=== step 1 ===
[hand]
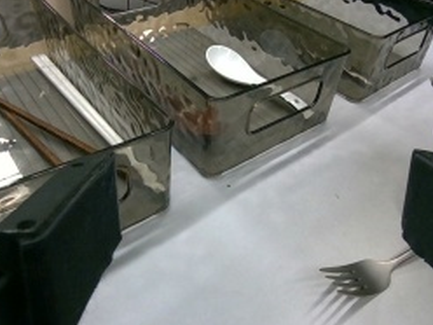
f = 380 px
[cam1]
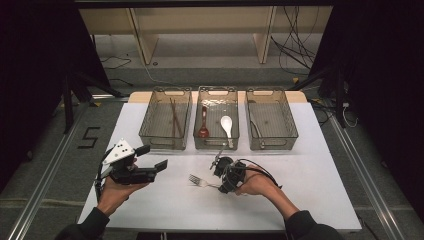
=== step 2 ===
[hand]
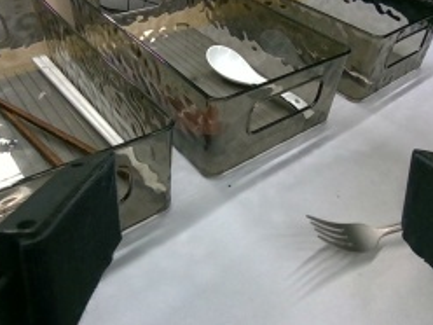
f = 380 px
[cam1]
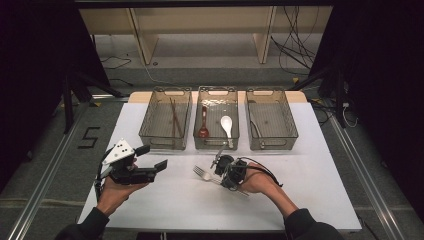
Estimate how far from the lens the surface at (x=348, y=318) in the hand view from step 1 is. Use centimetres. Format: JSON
{"value_cm": 22.7}

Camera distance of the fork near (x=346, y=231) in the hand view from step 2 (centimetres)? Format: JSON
{"value_cm": 26.4}

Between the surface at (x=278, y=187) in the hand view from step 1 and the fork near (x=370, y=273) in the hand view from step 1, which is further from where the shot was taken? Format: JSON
{"value": "surface at (x=278, y=187) in the hand view from step 1"}

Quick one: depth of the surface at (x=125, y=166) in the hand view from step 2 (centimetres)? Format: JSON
{"value_cm": 22.2}

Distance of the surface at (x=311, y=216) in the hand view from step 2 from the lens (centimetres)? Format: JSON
{"value_cm": 28.3}

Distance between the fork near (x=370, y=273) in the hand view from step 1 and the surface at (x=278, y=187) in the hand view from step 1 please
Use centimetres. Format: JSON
{"value_cm": 9.2}

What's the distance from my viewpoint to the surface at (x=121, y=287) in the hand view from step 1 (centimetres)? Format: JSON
{"value_cm": 23.3}

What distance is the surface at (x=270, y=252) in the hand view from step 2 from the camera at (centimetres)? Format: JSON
{"value_cm": 25.7}

